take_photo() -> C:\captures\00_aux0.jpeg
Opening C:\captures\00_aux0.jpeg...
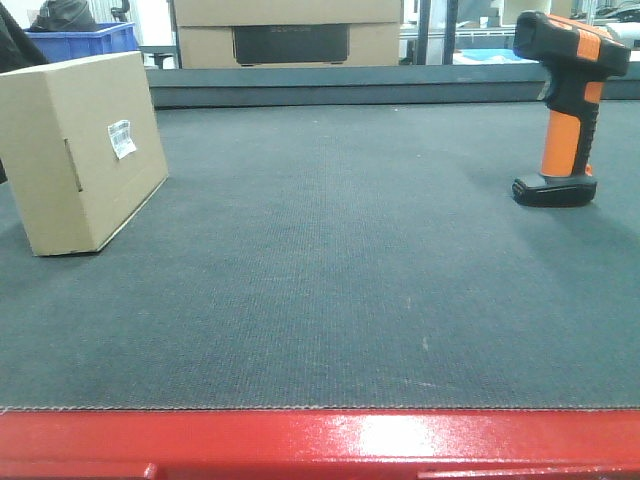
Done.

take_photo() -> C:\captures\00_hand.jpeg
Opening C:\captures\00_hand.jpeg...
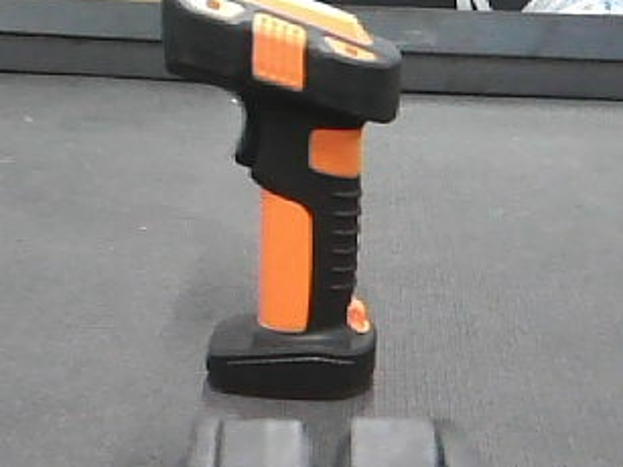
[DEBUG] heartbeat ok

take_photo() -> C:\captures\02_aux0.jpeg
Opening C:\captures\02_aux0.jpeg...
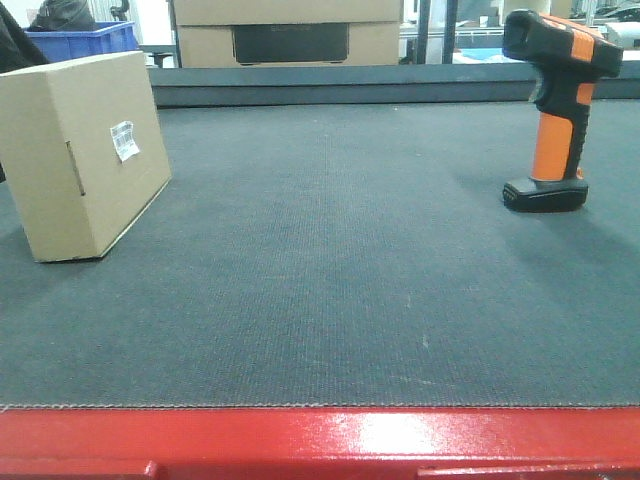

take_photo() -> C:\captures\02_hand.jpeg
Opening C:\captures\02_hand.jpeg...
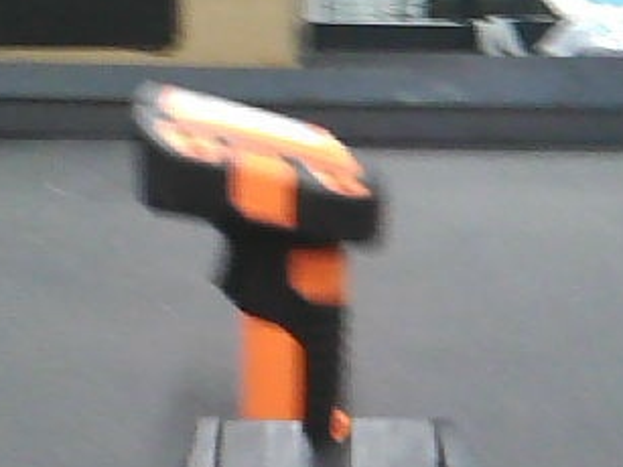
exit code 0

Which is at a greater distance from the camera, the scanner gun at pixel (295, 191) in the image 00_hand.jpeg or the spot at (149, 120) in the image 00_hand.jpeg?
the spot at (149, 120) in the image 00_hand.jpeg
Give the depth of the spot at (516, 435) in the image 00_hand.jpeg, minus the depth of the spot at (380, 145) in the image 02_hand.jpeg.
-60.3cm
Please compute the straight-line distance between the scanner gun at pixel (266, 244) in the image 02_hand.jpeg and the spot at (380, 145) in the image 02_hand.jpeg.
63.8cm
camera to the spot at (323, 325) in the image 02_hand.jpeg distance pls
41.4cm
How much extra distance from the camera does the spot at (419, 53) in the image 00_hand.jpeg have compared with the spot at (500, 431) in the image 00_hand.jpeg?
59.5cm
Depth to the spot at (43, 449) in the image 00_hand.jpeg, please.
40.4cm
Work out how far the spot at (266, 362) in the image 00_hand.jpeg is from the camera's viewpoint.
43.6cm
